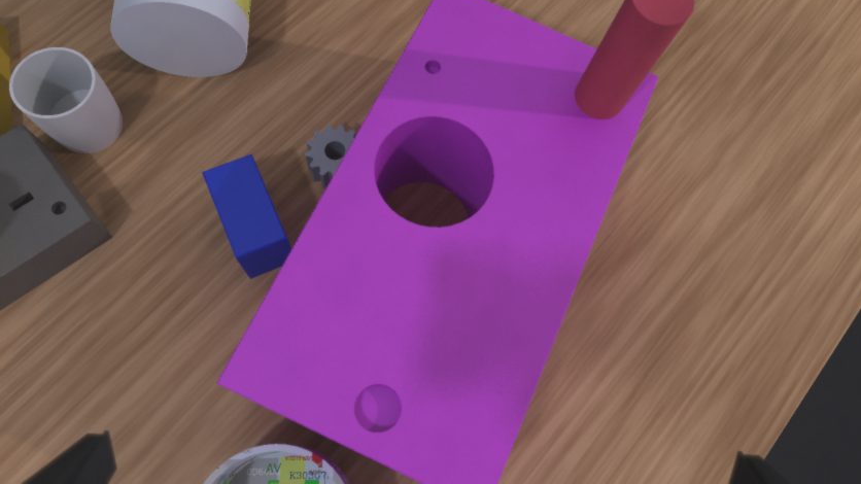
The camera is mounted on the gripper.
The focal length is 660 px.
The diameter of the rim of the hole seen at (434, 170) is 5.1 centimetres.
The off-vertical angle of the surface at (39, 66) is 0 degrees.
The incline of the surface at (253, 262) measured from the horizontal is 90 degrees.
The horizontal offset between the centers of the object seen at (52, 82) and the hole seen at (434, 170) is 18.4 centimetres.
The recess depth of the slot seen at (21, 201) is 0.7 centimetres.
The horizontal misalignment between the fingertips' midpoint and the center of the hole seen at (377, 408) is 1.8 centimetres.
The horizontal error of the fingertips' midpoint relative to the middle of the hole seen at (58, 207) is 19.1 centimetres.
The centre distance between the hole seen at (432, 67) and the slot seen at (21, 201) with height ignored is 19.4 centimetres.
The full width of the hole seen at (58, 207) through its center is 0.7 centimetres.
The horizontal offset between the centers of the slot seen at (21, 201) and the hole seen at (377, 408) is 19.2 centimetres.
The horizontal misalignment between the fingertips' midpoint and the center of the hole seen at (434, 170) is 11.5 centimetres.
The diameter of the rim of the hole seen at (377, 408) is 1.8 centimetres.
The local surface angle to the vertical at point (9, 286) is 0 degrees.
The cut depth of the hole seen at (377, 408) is 0.6 centimetres.
